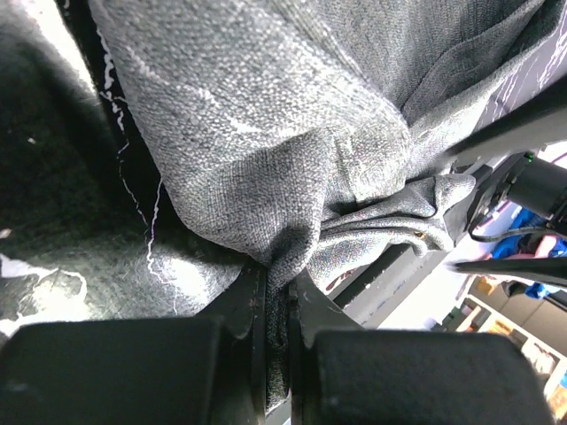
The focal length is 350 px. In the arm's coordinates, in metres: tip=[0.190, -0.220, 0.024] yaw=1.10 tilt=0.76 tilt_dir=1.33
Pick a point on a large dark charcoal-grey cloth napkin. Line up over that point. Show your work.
Large dark charcoal-grey cloth napkin: pixel (286, 114)
Spot straight below the gripper: (258, 242)
Error right in the picture ≈ -0.006 m (measured in the arm's xy plane; from this camera angle, the point appears right of the landing spot)
Error up in the picture ≈ 0.071 m
Picture right, in the arm's axes = (cos(yaw), sin(yaw)) = (cos(1.10), sin(1.10)) = (0.454, 0.891)
Picture up, in the arm's axes = (-sin(yaw), cos(yaw)) = (-0.891, 0.454)
Move = error right × picture right + error up × picture up = -0.006 × (0.454, 0.891) + 0.071 × (-0.891, 0.454) = (-0.066, 0.027) m
Target = tip + move = (0.190, -0.220) + (-0.066, 0.027) = (0.124, -0.193) m
Distance to move = √((-0.066)² + 0.027²) = 0.071 m
Lined up already (within 0.02 m)? 0.071 ≥ 0.02, so no
